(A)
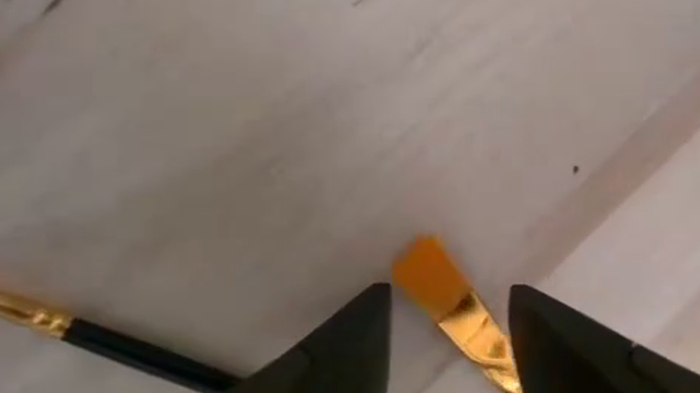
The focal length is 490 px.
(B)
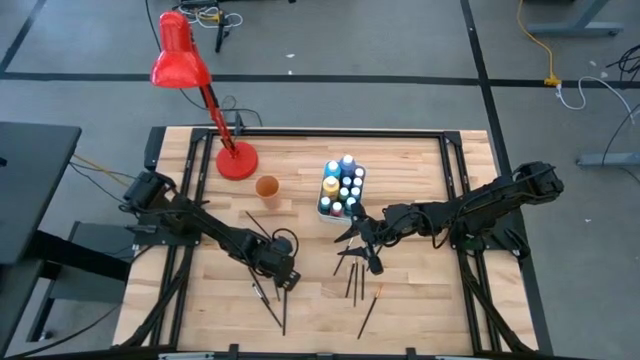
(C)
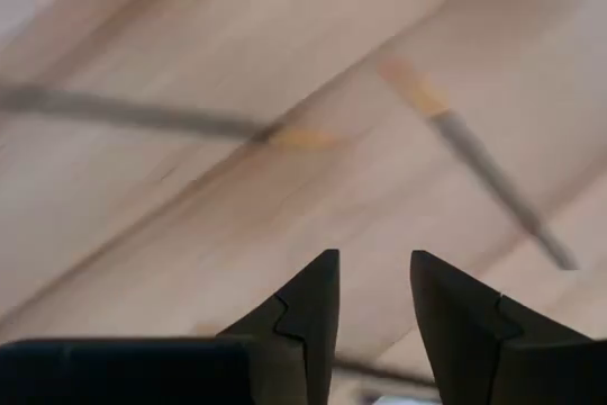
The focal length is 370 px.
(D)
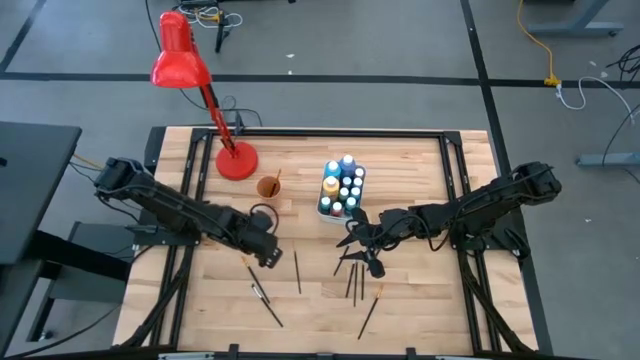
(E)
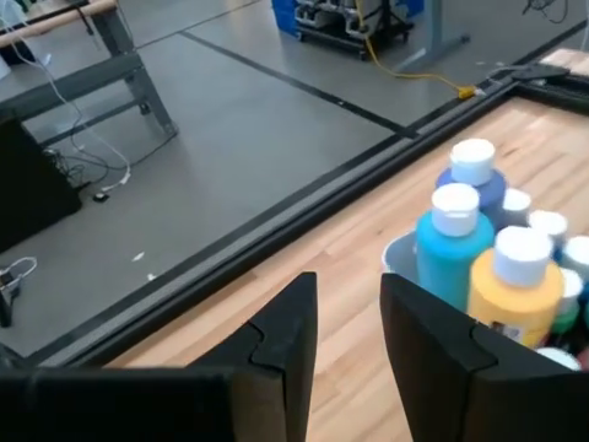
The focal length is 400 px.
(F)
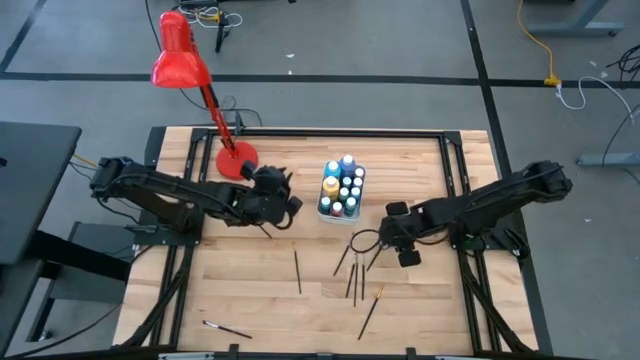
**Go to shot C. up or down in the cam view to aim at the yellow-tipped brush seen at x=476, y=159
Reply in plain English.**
Up, toward the yellow-tipped brush seen at x=476, y=159.

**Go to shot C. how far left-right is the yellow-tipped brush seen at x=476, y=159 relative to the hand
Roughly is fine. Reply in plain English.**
Just about 6 centimetres right.

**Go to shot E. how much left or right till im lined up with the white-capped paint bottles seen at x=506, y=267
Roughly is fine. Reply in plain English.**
Something like 9 centimetres right.

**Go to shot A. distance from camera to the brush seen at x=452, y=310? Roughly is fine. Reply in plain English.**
Roughly 11 centimetres from the viewpoint.

